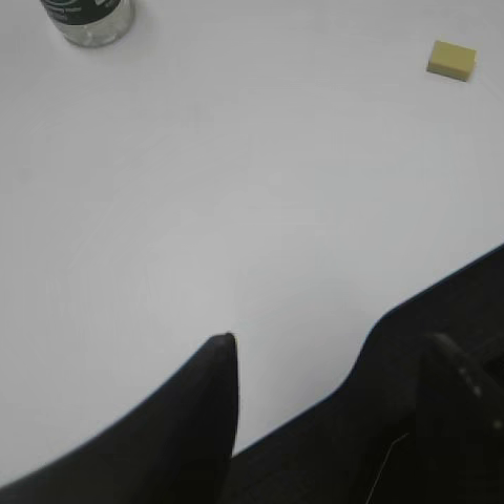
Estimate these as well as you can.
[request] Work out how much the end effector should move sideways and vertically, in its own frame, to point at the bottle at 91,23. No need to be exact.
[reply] Shift 16 cm left and 8 cm up.
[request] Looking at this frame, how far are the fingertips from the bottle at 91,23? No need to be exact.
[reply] The gap is 35 cm.
